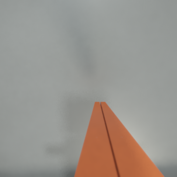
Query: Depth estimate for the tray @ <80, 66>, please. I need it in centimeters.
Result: 13.1 cm
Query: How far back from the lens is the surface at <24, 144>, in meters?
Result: 0.164 m
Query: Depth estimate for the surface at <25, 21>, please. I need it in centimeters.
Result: 11.6 cm
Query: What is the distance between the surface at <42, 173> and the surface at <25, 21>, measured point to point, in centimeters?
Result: 18.0 cm
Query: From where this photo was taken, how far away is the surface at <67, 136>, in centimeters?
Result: 16.1 cm
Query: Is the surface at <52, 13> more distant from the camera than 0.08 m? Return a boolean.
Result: True
